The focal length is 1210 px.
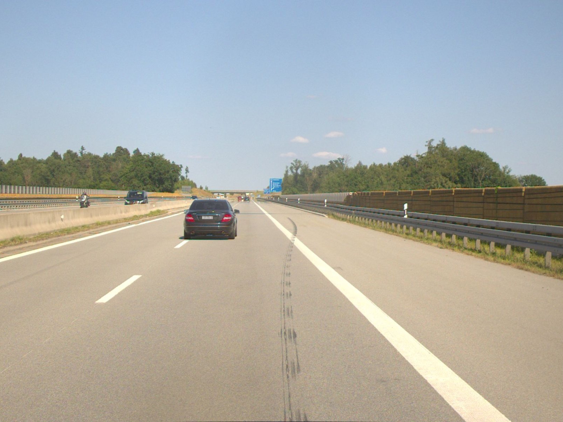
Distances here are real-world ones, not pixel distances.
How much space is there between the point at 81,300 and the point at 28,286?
263 centimetres

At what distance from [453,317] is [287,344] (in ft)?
11.5

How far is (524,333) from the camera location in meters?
13.5

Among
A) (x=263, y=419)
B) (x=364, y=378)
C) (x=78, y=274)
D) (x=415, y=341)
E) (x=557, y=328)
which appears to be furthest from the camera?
(x=78, y=274)

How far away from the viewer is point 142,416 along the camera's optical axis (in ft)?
27.0

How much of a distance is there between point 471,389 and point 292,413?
1804mm

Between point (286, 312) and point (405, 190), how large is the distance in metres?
50.4

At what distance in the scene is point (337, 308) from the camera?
53.9ft

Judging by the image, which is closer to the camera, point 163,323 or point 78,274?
point 163,323

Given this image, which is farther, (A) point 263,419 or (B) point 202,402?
(B) point 202,402

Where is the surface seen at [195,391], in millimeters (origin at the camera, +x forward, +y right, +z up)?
(9470, -672, -1406)

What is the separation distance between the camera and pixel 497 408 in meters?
8.73

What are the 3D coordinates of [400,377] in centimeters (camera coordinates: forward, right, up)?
(1019, 101, -140)

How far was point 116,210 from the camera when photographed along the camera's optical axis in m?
64.1

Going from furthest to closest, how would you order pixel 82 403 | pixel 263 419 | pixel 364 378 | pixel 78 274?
pixel 78 274
pixel 364 378
pixel 82 403
pixel 263 419

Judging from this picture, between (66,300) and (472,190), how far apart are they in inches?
1179

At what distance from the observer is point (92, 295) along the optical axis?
1802cm

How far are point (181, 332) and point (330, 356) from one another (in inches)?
95.6

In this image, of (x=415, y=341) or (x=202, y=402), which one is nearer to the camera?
(x=202, y=402)

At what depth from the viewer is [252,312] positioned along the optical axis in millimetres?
15598

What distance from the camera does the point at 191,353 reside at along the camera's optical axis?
38.0 ft

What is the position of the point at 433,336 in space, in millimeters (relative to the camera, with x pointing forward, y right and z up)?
(13243, 1666, -1371)

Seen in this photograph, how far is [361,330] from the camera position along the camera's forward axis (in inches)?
544
